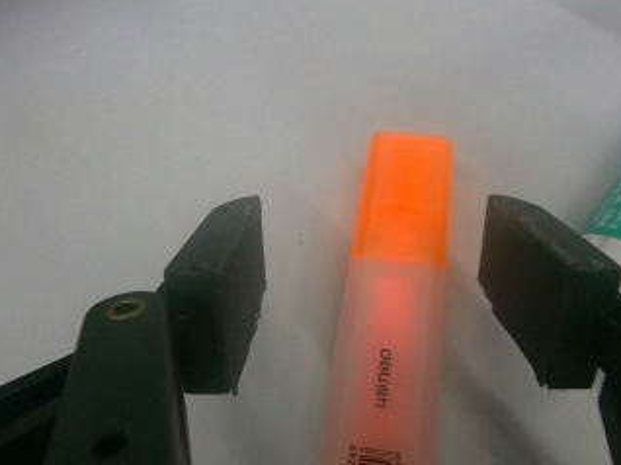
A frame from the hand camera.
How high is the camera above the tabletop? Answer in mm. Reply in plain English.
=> It's 113 mm up.
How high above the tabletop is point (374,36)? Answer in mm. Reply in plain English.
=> It's 0 mm up.
